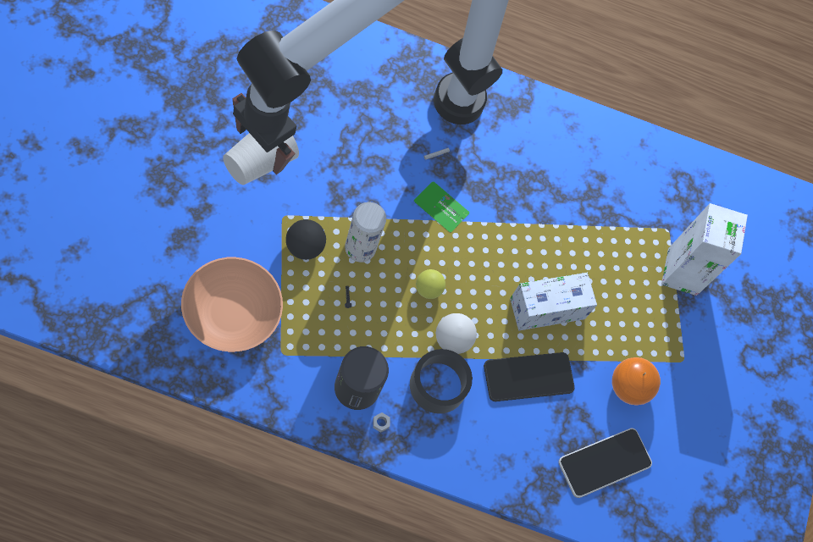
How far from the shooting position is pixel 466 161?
7.055ft

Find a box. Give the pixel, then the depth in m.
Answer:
[705,249], 1.962 m

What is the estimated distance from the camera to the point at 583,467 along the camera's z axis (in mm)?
1968

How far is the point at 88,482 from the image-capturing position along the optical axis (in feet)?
8.73

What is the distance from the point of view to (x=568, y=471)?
6.437 ft

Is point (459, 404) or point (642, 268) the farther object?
point (642, 268)

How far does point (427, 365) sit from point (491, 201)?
325 millimetres

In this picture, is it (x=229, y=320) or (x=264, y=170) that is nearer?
(x=264, y=170)

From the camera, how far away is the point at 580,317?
80.84 inches

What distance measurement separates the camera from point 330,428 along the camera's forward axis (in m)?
1.94

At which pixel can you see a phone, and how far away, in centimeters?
(605,462), 197.7 centimeters

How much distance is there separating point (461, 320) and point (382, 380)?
0.18 meters

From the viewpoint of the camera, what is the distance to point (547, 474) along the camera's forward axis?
1.96 meters

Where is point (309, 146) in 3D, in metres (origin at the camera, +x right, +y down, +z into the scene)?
(-0.168, -0.215, 2.114)

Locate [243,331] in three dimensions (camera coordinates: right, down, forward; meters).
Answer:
(-0.263, 0.098, 1.969)

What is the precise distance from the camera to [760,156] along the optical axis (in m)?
3.24

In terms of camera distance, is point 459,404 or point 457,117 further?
point 457,117

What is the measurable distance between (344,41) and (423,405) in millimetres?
628

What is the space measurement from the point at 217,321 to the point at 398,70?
22.71 inches
